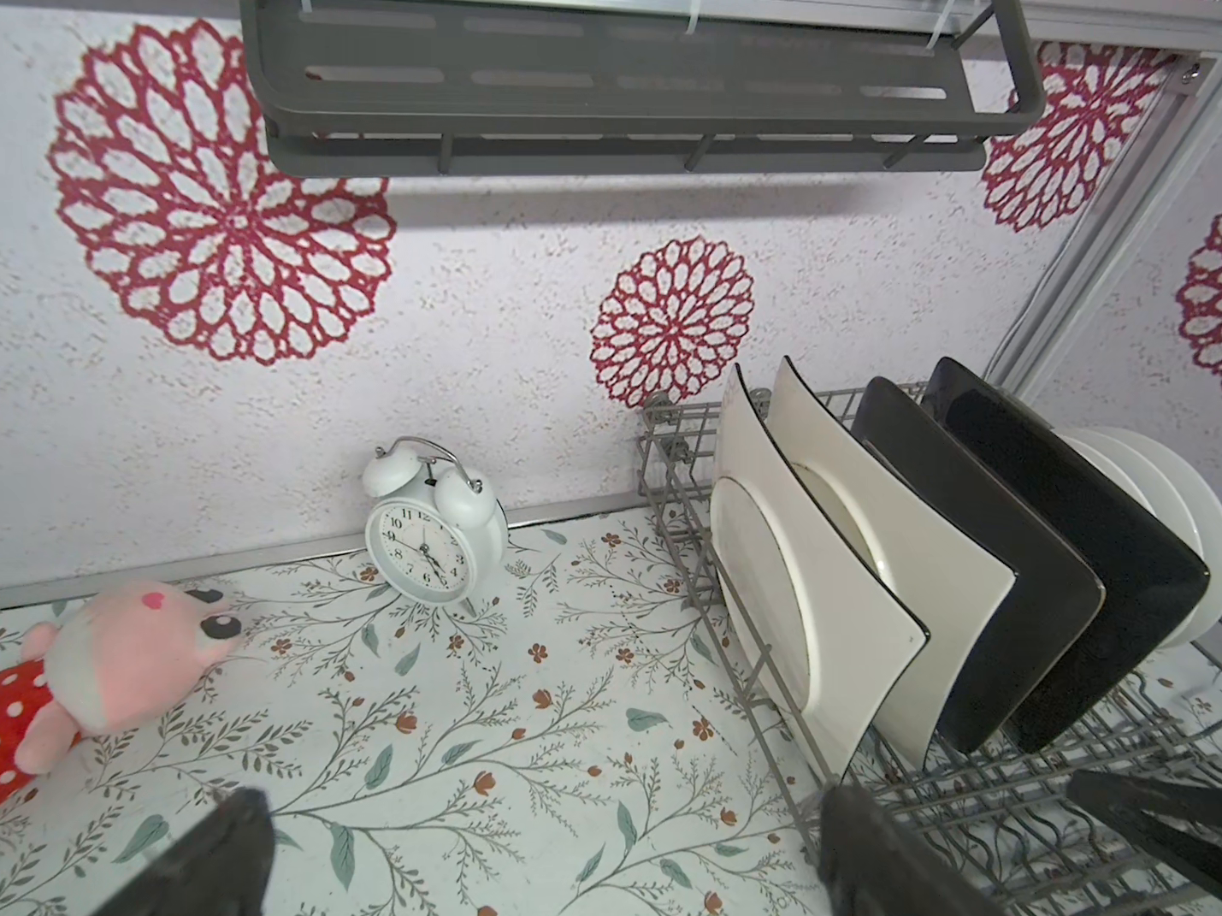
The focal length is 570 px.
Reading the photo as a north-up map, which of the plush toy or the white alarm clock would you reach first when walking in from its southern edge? the plush toy
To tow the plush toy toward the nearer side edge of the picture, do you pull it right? no
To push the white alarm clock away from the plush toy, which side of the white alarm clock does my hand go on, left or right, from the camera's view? left
